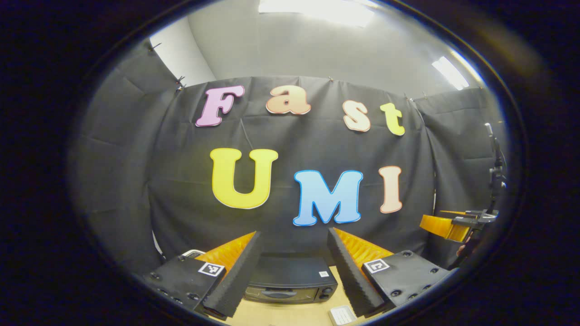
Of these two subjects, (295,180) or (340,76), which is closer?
(295,180)

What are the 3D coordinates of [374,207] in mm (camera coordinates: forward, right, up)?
(685, 471, -274)

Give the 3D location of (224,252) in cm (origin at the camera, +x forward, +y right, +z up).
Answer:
(8.9, -5.5, -8.3)

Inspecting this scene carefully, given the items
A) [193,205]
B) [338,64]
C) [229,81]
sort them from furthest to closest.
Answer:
[338,64]
[229,81]
[193,205]

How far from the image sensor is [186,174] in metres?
0.66

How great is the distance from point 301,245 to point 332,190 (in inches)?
14.59

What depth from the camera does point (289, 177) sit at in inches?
27.61

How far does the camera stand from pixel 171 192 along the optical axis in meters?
0.64

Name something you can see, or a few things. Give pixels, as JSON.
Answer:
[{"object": "table", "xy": [290, 314]}, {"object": "small white tray", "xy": [342, 315]}, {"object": "toaster", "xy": [290, 276]}]

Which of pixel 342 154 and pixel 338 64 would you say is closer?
pixel 342 154

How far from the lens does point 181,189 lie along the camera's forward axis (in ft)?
2.12

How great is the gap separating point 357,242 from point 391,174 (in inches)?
30.73

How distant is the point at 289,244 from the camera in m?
0.65

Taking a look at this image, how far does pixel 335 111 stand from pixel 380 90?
488 millimetres

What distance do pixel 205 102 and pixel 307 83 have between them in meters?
0.66

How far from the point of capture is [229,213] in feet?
2.15

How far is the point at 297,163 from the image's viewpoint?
715 mm

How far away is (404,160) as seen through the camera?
719 mm
